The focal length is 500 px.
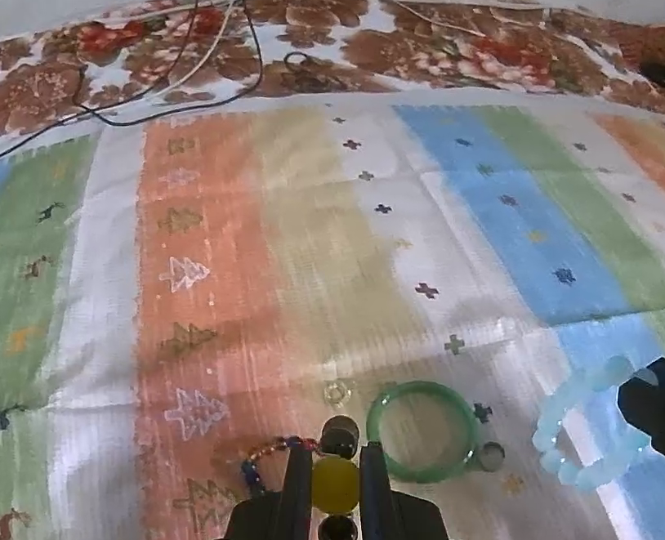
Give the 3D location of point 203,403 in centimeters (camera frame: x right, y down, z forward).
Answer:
(-8.7, 8.8, 32.1)

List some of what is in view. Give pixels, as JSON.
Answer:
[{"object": "yellow-and-brown bead bracelet", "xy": [336, 484]}, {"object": "small metal ring", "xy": [491, 456]}, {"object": "green bangle", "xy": [424, 442]}, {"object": "small clear ring", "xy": [340, 393]}]

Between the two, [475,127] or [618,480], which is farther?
[475,127]

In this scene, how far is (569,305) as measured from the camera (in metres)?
0.404

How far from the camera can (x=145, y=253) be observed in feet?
1.376

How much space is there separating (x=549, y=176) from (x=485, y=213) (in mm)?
139

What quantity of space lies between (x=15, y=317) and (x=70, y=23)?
681mm

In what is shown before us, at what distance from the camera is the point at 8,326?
1.158 feet

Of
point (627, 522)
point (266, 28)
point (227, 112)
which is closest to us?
point (627, 522)

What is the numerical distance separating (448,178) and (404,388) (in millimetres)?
275

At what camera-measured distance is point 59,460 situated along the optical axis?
0.275 meters

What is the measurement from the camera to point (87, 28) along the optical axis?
2.491 ft

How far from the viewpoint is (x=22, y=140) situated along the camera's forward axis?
0.569 m

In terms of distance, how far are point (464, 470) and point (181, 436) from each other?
0.184 m

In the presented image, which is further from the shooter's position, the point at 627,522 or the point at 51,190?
the point at 51,190

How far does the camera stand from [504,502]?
278mm

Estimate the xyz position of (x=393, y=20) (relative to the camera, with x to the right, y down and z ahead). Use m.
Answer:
(0.104, -0.442, 0.804)

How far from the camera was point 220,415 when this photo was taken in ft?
1.035
